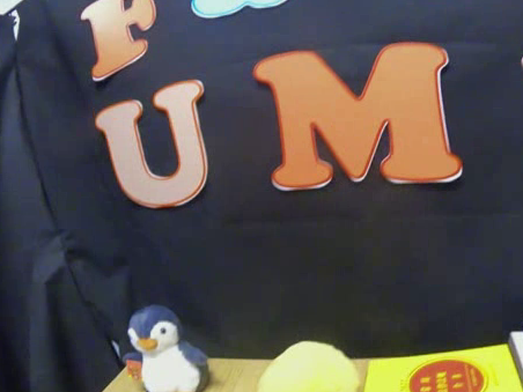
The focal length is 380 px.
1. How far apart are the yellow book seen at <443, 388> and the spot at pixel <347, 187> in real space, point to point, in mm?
457
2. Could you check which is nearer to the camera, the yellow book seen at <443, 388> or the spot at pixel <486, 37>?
yellow book seen at <443, 388>
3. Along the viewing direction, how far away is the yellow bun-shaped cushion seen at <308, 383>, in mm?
513
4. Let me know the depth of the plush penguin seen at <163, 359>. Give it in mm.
631
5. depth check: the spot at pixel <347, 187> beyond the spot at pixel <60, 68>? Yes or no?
no
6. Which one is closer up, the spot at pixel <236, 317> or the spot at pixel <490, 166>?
spot at pixel <490, 166>
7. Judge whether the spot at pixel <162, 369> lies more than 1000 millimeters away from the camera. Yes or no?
no
